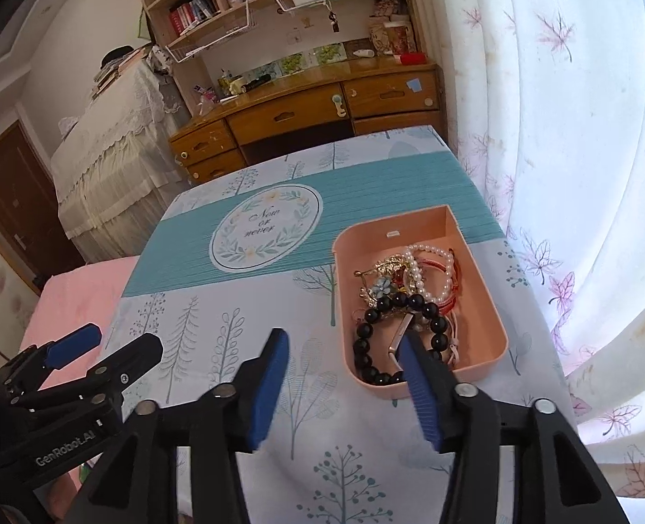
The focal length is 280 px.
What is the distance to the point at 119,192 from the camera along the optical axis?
1.227 meters

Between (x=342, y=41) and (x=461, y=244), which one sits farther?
(x=342, y=41)

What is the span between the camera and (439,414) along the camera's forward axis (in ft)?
0.213

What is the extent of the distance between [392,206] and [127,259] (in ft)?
3.110

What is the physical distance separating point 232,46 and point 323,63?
54.4 centimetres

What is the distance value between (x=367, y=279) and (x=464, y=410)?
0.239 metres

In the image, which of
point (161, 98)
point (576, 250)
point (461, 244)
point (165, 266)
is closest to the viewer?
point (461, 244)

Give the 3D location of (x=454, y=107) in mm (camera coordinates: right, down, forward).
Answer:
(371, -454, 647)

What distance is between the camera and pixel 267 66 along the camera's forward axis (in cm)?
125.5

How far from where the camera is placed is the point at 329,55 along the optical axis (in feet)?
3.875

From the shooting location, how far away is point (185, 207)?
23.90 inches

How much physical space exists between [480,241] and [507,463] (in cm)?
24.2

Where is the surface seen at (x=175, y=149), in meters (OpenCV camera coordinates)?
(-0.710, -0.538, 1.120)

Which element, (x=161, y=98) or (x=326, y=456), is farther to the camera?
(x=161, y=98)

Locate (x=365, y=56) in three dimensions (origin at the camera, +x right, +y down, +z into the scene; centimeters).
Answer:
(19.1, -102.0, 109.0)

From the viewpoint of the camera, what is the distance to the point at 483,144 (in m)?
0.603

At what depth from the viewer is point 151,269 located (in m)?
0.483

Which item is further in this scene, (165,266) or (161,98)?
(161,98)

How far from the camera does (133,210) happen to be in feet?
4.312

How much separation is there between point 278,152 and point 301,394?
42.19 inches

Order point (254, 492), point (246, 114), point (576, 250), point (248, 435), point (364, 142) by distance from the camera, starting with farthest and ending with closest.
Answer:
point (246, 114) > point (364, 142) > point (576, 250) > point (254, 492) > point (248, 435)

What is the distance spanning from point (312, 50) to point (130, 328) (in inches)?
58.68

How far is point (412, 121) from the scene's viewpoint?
912mm
